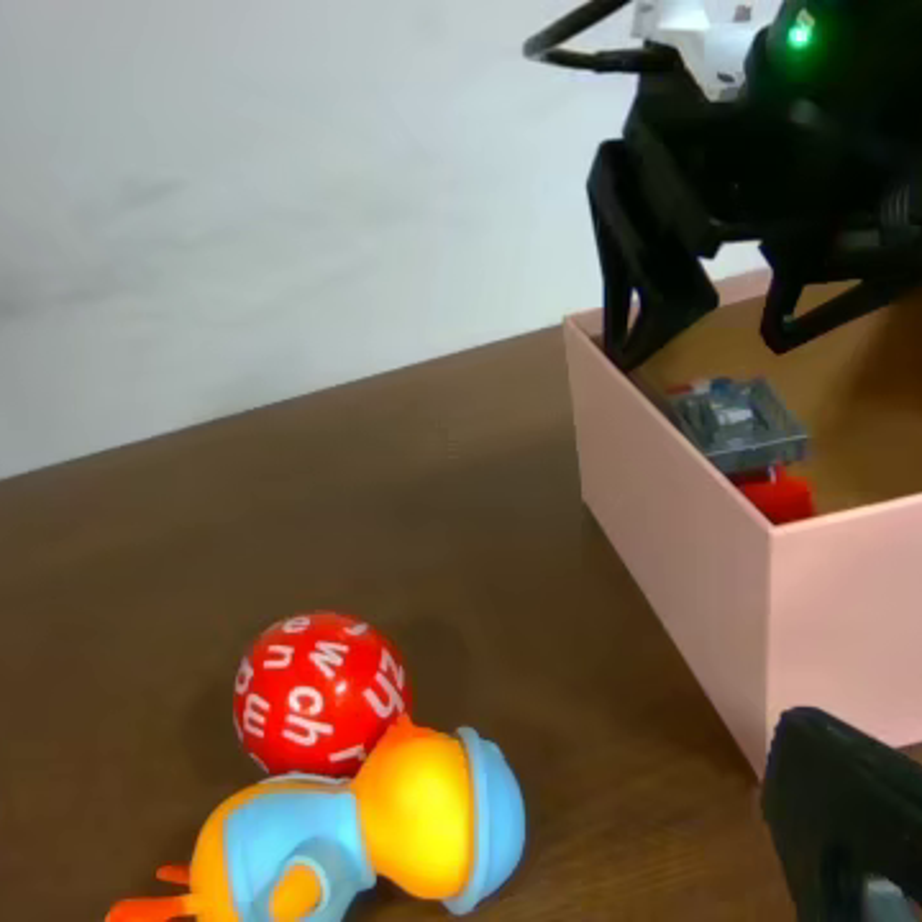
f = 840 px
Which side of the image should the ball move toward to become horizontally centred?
right

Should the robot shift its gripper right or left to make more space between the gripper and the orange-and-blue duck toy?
left

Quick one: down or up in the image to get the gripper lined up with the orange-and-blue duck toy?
down

